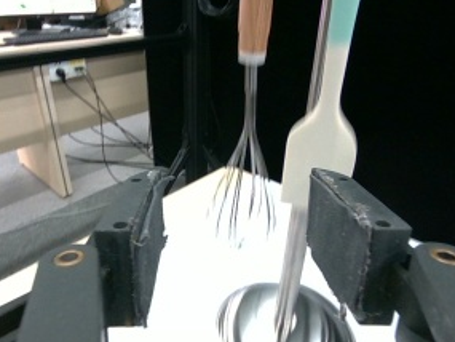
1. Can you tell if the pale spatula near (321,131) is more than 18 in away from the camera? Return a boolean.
false
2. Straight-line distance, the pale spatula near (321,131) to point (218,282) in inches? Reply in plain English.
About 10.8 in apart.
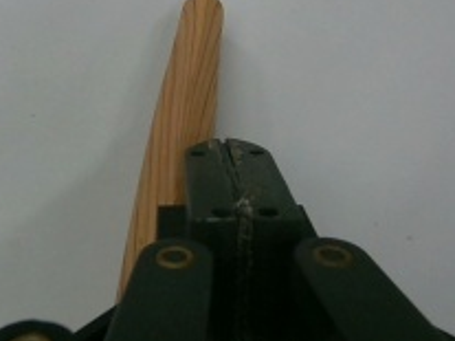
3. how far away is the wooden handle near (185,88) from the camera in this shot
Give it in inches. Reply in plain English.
Depth: 4.3 in.
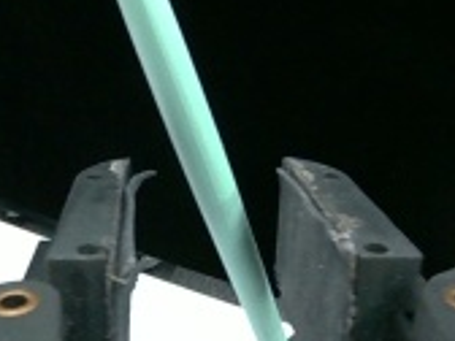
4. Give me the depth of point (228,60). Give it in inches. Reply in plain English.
Estimated at 41.3 in.
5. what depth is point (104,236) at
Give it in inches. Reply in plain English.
The depth is 3.1 in.
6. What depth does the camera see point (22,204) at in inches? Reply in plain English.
Point (22,204) sits about 53.0 in away.
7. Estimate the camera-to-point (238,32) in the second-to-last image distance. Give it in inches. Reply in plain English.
5.7 in, roughly.
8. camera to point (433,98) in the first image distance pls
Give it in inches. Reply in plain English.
Looks like 39.3 in.
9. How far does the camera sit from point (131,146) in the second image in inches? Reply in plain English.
I'd say 5.2 in.
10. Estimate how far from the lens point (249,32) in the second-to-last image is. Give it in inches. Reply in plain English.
5.7 in.
